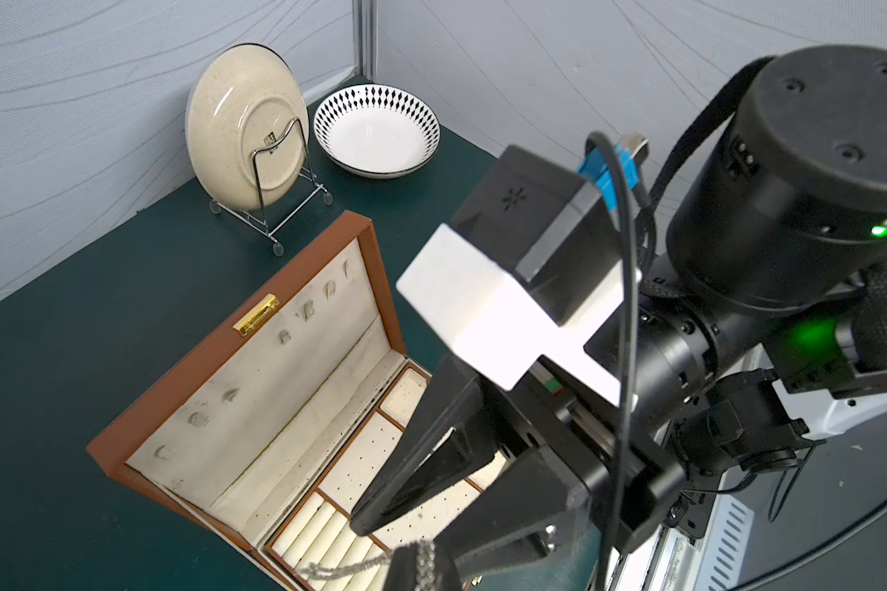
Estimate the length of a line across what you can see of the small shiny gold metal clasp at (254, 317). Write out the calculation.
Physical size ≈ 3.2 cm
Edges: (239, 332), (277, 298)
Size in the image = √((277 − 239)² + (332 − 298)²) = 51 px
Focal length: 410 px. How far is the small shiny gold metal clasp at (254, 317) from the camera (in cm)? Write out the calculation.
Distance from the camera = focal length × physical size / size in the image = 410 × 3.2 / 51 = 25.7 cm
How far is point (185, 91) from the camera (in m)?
0.556
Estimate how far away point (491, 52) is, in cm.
64.9
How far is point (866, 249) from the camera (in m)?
0.114
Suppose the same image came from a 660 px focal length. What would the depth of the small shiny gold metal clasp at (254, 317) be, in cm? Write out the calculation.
Distance from the camera = focal length × physical size / size in the image = 660 × 3.2 / 51 = 41.4 cm
